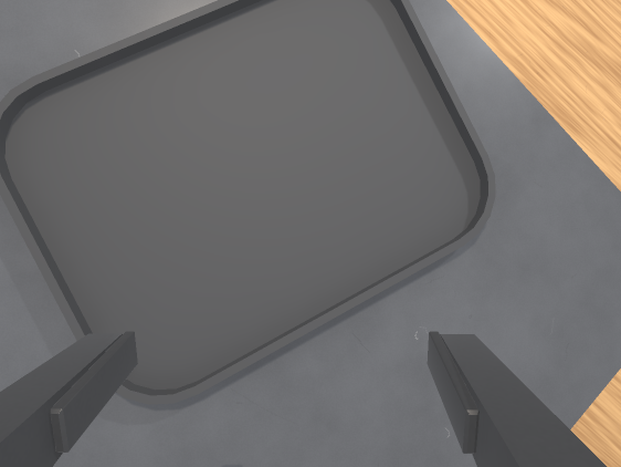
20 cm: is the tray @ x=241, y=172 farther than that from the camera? yes
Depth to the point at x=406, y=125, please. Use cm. 27.6 cm
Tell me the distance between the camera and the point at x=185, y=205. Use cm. 25.9 cm
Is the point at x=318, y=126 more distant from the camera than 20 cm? yes
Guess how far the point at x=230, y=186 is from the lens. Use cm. 26.2 cm
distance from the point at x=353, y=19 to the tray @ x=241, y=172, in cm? 11.8 cm
